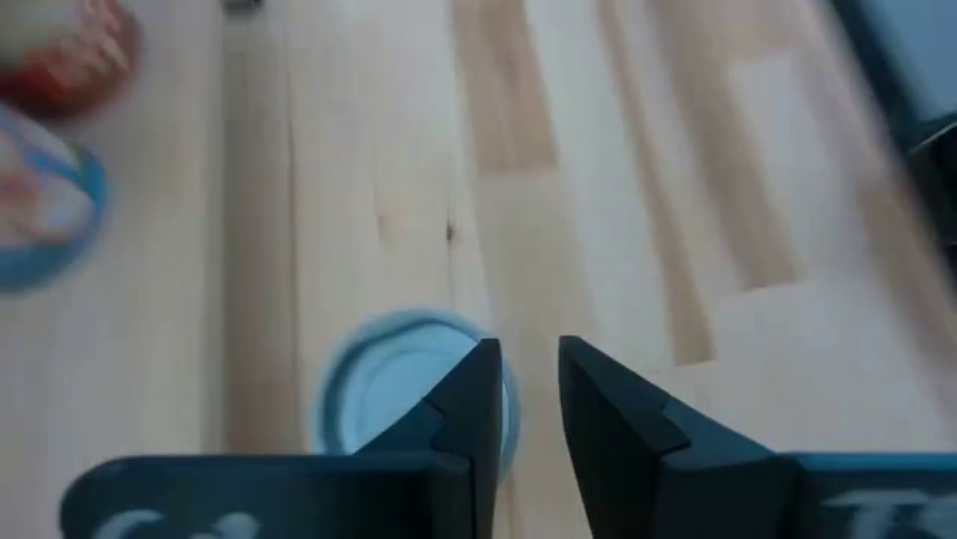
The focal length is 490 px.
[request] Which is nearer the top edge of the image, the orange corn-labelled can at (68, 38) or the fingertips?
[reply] The orange corn-labelled can at (68, 38)
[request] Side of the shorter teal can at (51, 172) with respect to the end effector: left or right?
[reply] Left
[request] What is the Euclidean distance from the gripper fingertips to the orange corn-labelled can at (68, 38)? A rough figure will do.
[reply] Roughly 24 centimetres
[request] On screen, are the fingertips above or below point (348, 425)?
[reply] Above
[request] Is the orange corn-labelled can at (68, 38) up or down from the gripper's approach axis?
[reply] Up
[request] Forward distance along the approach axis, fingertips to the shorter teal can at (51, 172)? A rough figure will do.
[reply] Roughly 8 centimetres
